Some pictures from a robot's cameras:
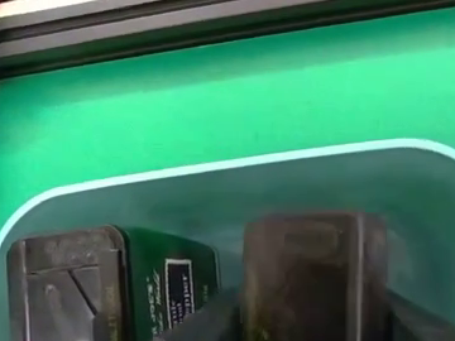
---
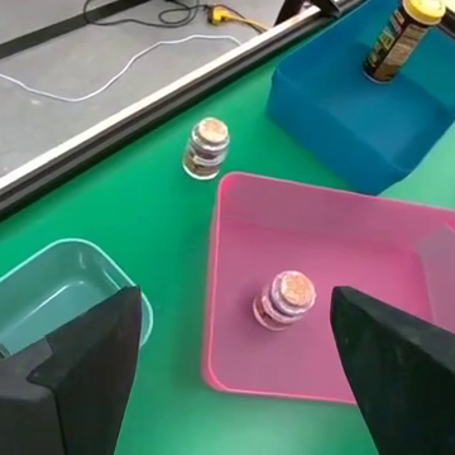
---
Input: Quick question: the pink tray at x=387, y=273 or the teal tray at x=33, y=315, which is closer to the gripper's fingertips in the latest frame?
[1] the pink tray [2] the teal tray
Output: [2] the teal tray
